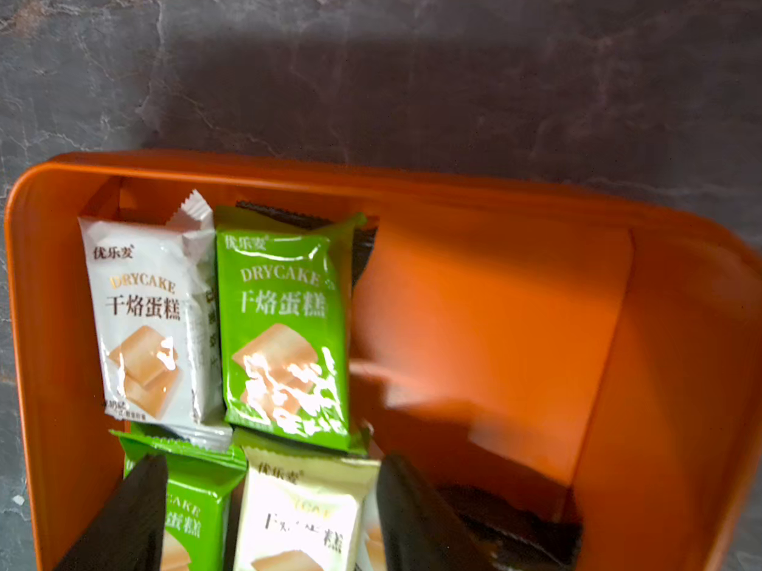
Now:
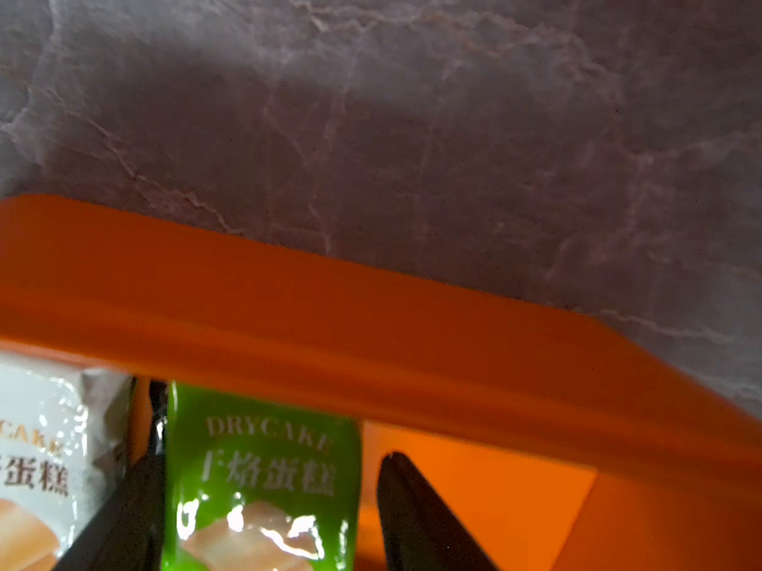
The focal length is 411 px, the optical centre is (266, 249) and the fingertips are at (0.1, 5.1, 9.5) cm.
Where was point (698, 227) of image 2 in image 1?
[673, 90]
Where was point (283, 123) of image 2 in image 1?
[304, 73]
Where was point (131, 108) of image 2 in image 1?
[207, 83]
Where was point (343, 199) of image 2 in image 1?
[353, 119]
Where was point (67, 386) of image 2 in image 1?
[175, 245]
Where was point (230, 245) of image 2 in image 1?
[273, 160]
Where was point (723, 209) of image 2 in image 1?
[696, 70]
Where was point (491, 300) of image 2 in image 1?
[476, 178]
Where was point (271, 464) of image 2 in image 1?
[282, 297]
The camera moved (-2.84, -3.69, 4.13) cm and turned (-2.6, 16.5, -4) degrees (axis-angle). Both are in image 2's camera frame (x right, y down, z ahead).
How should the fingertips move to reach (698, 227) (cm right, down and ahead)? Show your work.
Same point in image 1: (673, 90)
Lens distortion: small
With the camera's turn undone = (673, 90) rotated by (2.6, -16.5, 4) degrees = (499, 122)
Shift in x = 499 − 698 = -199 px
Pixels from centre = 499 − 266 = 233 px
Depth = (focal length × move right − pixels from centre × move ahead) ÷ shift = (411 × (-2.84) − 233 × 4.13) ÷ (-199) = (-1167.24 − 962.29) ÷ (-199) = -2129.53 ÷ (-199) = 10.7 cm
Right of the camera = (x − centre x) × depth ÷ focal length = (698 − 266) × 10.7 ÷ 411 = 11.2 cm
Down from the camera = (y − centre y) × depth ÷ focal length = (227 − 249) × 10.7 ÷ 411 = -0.6 cm
Offset = (right, down, depth) − fingertips = (11.2, -0.6, 10.7) − (0.1, 5.1, 9.5) = (11.1, -5.7, 1.2) cm
If I closed now, would that point be between the fingertips? no
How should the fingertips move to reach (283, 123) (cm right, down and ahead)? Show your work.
Same point in image 1: (304, 73)
Lens distortion: small
With the camera's turn undone = (304, 73) rotated by (2.6, -16.5, 4) degrees = (198, 47)
Shift in x = 198 − 283 = -85 px
Pixels from centre = 198 − 266 = -68 px
Depth = (focal length × move right − pixels from centre × move ahead) ÷ shift = (411 × (-2.84) − (-68) × 4.13) ÷ (-85) = (-1167.24 − (-280.84)) ÷ (-85) = -886.4 ÷ (-85) = 10.4 cm
Right of the camera ≈ 0.4 cm
Down from the camera ≈ -3.0 cm
Offset = (right, down, depth) − fingertips = (0.4, -3.0, 10.4) − (0.1, 5.1, 9.5) = (0.3, -8.1, 0.9) cm
If I closed now, would that point be between the fingertips? no
